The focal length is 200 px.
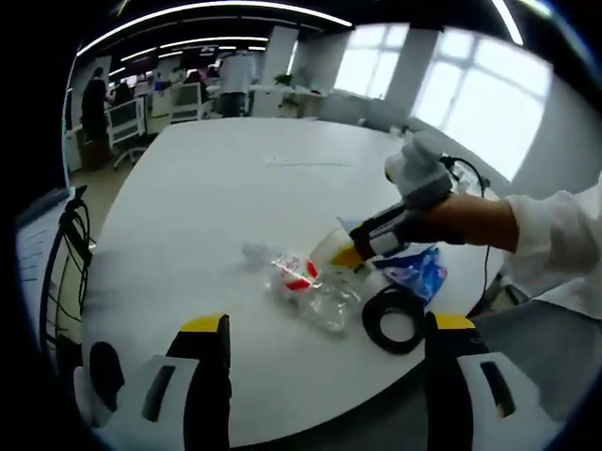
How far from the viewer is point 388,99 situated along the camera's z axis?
269.2cm

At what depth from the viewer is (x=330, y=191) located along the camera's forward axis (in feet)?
1.637

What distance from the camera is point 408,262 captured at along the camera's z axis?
0.347 meters

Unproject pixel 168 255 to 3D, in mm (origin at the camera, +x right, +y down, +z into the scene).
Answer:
(-250, 38, 258)

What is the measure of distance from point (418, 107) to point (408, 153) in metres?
3.026

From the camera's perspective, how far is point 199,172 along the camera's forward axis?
1.441 feet

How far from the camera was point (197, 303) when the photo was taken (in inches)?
8.76

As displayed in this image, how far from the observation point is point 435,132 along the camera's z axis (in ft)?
7.005

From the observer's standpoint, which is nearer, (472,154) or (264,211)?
(264,211)

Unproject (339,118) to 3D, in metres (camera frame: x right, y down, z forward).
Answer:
(0.218, -1.326, 2.068)

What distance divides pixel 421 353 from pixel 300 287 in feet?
0.710

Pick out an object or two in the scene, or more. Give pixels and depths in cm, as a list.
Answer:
- large white counter [217, 188]: 40.7 cm
- black tape roll [393, 318]: 27.6 cm

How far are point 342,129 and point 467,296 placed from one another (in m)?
1.053

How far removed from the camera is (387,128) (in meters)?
2.183

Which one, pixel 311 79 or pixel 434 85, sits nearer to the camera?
pixel 434 85

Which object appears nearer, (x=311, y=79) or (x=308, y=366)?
(x=308, y=366)

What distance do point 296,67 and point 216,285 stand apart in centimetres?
610.2

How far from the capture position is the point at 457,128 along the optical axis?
1.839 m
